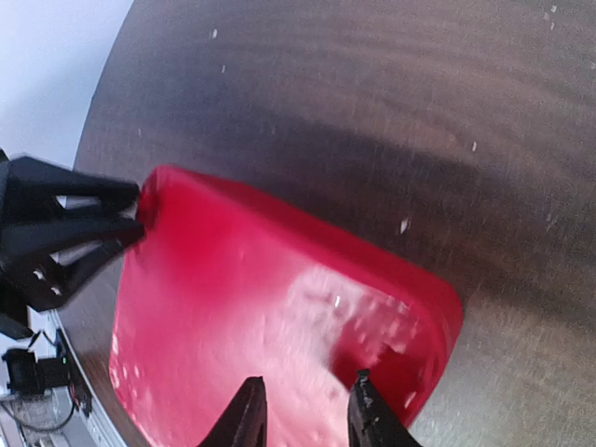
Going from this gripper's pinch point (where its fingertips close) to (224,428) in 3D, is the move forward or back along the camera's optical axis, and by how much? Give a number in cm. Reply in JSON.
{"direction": "back", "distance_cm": 3.1}

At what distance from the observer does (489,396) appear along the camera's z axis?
11.9cm

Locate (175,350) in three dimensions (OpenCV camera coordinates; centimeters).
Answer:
(-6.7, 6.8, 14.8)

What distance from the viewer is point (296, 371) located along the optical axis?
10.8 centimetres

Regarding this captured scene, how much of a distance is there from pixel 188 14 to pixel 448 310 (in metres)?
0.385

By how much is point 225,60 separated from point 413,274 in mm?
231

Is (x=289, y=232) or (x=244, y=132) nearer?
(x=289, y=232)

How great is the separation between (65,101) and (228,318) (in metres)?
0.600

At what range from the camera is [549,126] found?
0.375 feet

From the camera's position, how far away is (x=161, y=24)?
33.8 centimetres

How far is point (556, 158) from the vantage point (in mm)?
113

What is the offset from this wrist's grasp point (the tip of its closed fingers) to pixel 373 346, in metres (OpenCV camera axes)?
(0.021, -0.015, 0.000)

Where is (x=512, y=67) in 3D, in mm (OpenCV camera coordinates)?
(108, -79, 124)

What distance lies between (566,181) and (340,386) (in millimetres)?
133

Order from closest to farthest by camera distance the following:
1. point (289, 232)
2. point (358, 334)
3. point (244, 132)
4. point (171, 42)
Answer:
point (358, 334) < point (289, 232) < point (244, 132) < point (171, 42)

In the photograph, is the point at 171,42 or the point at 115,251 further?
the point at 171,42

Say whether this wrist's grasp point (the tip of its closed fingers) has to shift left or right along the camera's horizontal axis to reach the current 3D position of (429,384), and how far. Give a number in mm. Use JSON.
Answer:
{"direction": "right", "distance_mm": 37}

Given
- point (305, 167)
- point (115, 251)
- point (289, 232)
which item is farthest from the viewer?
point (305, 167)

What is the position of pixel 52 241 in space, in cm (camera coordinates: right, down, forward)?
(-11.6, 0.9, 11.5)

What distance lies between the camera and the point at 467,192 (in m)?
0.137

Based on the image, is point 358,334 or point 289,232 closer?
point 358,334

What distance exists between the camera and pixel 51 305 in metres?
0.136

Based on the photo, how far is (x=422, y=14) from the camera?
0.153 meters

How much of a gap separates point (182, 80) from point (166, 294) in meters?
0.225

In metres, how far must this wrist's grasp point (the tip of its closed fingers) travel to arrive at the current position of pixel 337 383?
0.012

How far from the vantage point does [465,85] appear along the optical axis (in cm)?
13.9

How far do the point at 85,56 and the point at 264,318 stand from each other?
25.04 inches
